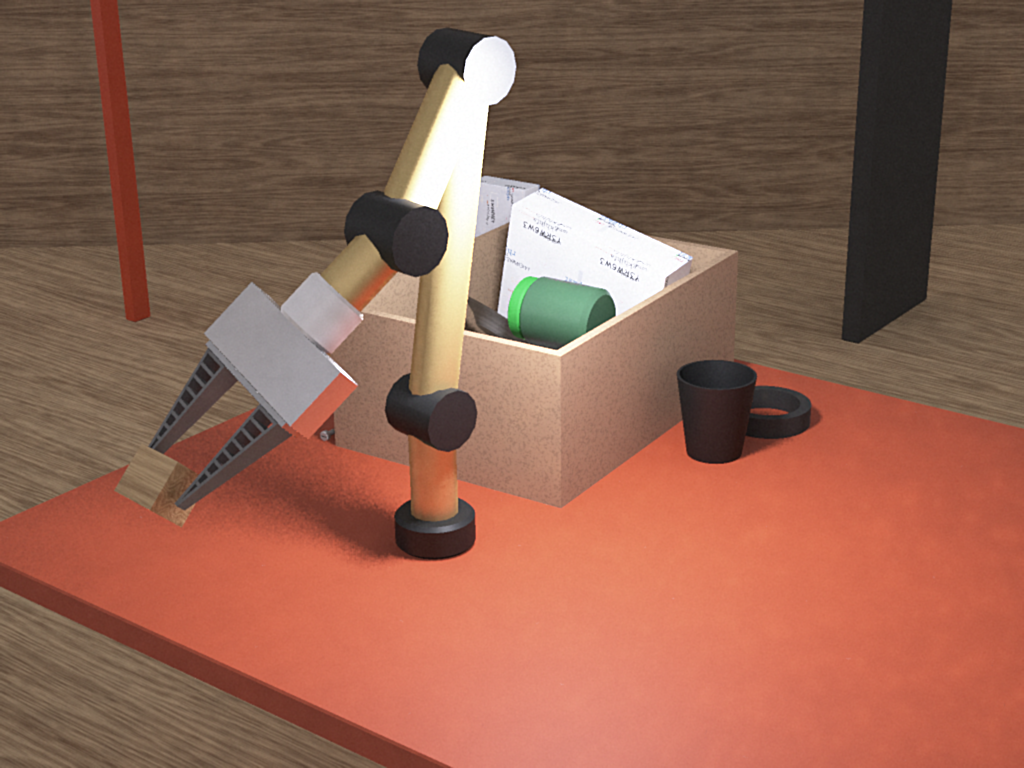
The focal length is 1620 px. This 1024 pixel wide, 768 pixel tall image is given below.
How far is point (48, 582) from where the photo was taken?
1.553m

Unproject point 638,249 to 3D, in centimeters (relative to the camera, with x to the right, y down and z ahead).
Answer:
(14.3, -15.2, 183.5)

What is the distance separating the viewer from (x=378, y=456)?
1.803 m

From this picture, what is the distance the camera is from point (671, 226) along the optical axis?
15.565 ft

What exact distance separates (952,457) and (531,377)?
0.492 metres

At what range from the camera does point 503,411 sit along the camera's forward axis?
1681 millimetres

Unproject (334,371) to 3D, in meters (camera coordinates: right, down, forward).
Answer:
(-0.145, -0.010, 1.328)

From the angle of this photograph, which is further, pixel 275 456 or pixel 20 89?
pixel 20 89

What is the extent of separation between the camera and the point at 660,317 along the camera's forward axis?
1.786m

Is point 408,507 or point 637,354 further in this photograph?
point 637,354

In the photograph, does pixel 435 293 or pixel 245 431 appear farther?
pixel 435 293

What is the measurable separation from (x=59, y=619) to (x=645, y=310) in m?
1.432

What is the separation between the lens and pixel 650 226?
4.742 m

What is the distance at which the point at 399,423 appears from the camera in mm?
1557

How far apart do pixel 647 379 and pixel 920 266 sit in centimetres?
247.5

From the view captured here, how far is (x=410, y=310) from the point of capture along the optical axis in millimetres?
1887

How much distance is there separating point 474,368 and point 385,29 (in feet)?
9.824
